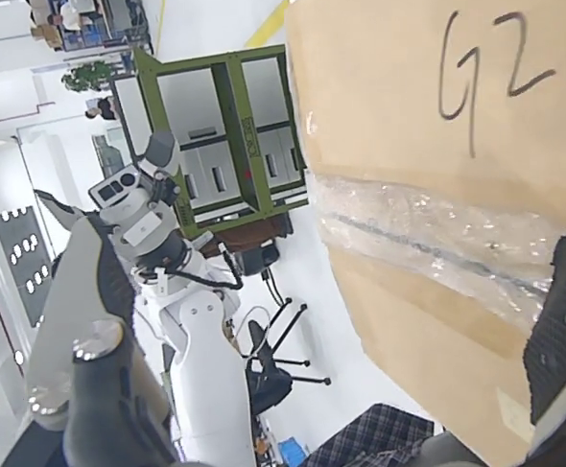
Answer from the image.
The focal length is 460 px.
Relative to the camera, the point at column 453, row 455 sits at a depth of 30.9 inches.
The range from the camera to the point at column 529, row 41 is 4.1 inches.
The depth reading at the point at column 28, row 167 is 261.1 inches.
